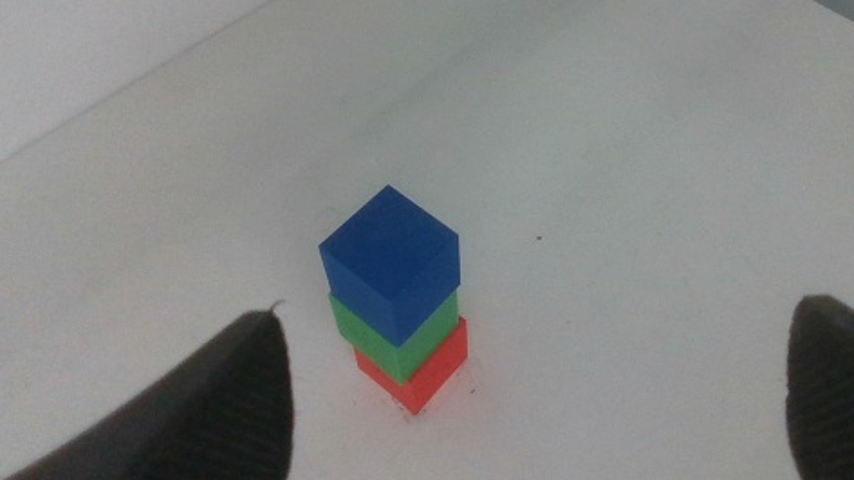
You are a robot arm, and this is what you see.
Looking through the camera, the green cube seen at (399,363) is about 18 in away.
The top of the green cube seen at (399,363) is 3 in above the table.
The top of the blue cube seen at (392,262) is 6 in above the table.
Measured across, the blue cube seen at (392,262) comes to 3 in.
